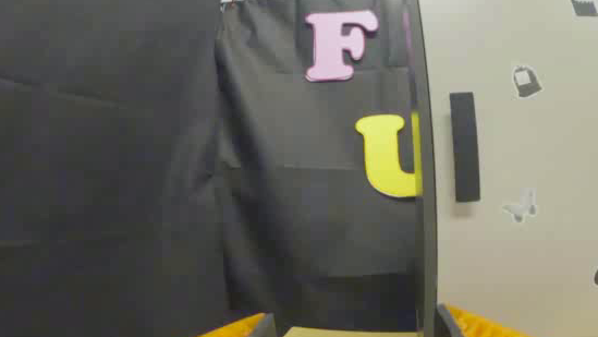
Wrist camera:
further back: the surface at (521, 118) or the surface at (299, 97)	the surface at (299, 97)
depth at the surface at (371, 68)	125.8 cm
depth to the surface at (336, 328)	106.4 cm
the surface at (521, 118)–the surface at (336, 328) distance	98.8 cm
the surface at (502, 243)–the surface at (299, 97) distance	98.6 cm
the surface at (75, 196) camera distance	72.0 cm
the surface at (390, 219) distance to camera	106.4 cm
